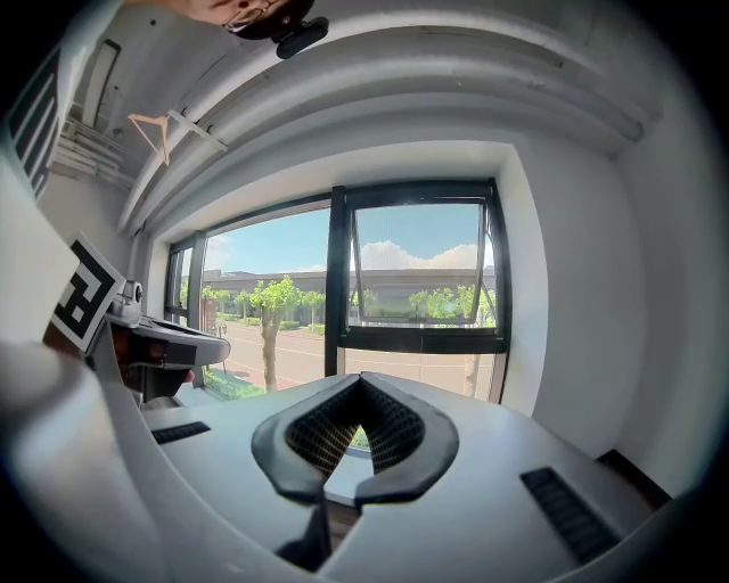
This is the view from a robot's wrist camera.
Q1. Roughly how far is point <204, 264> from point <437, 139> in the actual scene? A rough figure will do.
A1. 214 centimetres

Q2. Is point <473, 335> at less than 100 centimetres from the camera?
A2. yep

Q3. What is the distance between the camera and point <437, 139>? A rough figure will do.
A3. 56 centimetres

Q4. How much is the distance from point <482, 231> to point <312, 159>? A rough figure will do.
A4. 99 centimetres

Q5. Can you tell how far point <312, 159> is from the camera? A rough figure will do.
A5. 70 centimetres

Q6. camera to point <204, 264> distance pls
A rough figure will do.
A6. 138 centimetres

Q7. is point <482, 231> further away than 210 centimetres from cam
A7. nope

